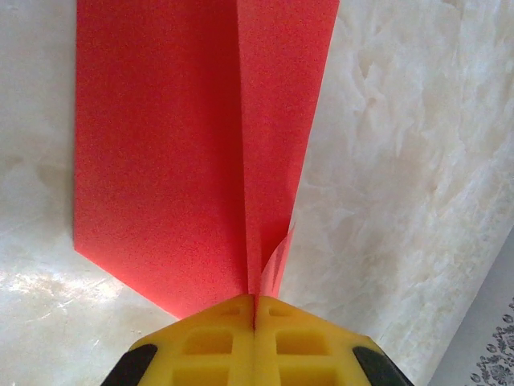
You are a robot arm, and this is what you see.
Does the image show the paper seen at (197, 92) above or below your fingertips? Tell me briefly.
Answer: In the image, the paper seen at (197, 92) is above the fingertips.
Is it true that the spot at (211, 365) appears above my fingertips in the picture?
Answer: No.
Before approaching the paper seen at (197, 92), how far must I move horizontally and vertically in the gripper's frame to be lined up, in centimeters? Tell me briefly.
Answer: Go 2.0 cm to the left and 5.6 cm up.
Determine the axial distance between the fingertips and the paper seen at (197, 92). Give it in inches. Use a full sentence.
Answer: Along where the gripper points, the separation between its tips and the paper seen at (197, 92) is 1.7 in.
